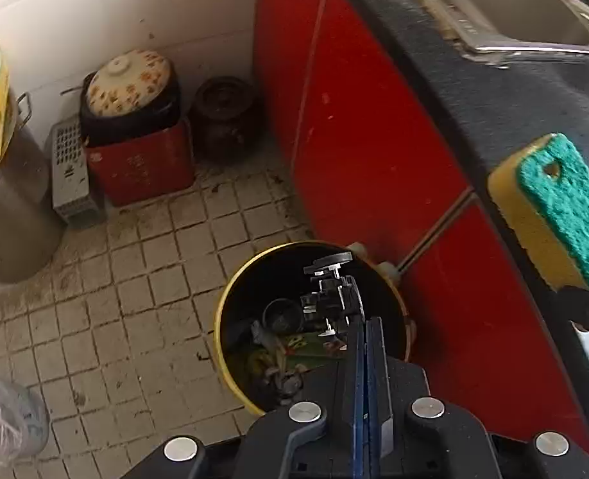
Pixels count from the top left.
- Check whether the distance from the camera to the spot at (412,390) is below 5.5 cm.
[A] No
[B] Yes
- A
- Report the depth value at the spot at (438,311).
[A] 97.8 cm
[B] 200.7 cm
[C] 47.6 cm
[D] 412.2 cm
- C
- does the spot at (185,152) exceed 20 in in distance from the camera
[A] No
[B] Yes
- B
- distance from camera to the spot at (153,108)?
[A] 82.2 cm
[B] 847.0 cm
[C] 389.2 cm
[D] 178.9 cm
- A
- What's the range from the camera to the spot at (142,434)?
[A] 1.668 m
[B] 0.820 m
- B
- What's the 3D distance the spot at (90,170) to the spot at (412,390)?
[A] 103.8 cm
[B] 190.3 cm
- A
